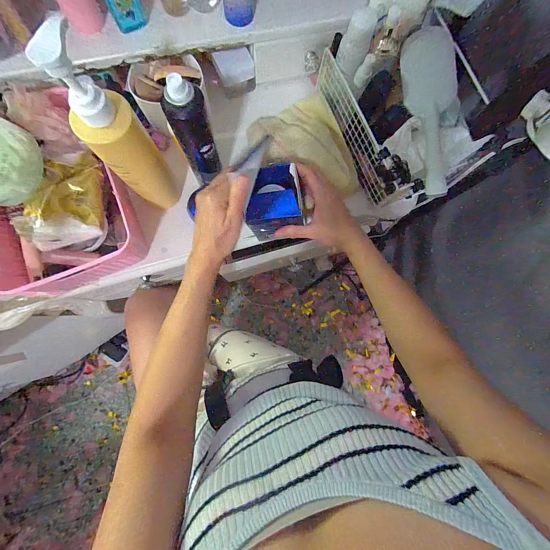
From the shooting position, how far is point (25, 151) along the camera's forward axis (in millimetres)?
321

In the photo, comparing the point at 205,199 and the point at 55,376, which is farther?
the point at 55,376

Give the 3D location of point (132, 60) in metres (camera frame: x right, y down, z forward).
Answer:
(-0.213, -0.320, 0.381)

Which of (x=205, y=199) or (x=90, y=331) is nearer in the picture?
(x=205, y=199)

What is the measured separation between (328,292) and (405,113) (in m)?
0.866

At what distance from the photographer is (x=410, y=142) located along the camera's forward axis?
0.381 m

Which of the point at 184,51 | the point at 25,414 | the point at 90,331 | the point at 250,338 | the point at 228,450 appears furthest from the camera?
the point at 90,331

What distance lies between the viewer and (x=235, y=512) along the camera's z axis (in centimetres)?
20.1

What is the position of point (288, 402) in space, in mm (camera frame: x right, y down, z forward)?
(18, 162, 327)

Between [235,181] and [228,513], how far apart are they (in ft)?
1.030

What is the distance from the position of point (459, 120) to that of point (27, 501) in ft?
5.841

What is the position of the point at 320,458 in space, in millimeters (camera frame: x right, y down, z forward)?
(39, 156, 218)

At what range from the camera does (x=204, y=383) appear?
49.1 cm

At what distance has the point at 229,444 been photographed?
30.0cm

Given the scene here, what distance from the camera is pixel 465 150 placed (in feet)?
1.225

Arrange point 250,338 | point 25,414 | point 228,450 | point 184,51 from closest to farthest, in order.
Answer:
1. point 228,450
2. point 184,51
3. point 250,338
4. point 25,414

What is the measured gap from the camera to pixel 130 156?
1.021 ft

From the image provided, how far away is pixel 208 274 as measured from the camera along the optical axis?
338mm

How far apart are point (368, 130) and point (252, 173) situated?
210 millimetres

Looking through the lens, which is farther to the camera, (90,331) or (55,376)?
(90,331)

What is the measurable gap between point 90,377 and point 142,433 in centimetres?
105.3

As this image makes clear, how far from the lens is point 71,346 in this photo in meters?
1.228

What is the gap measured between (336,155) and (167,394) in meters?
0.411
